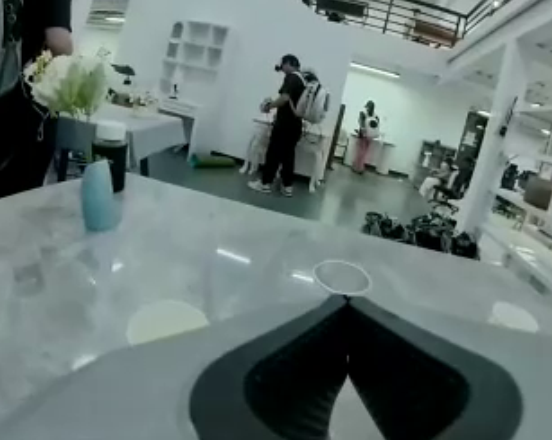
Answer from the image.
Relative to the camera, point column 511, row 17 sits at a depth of 164.5 cm.
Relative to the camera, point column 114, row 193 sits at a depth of 63.6 cm.
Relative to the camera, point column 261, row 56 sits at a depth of 334.8 cm.
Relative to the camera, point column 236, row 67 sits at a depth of 345.2 cm.
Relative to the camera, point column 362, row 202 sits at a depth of 349.0 cm.
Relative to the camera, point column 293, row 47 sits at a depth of 324.4 cm.
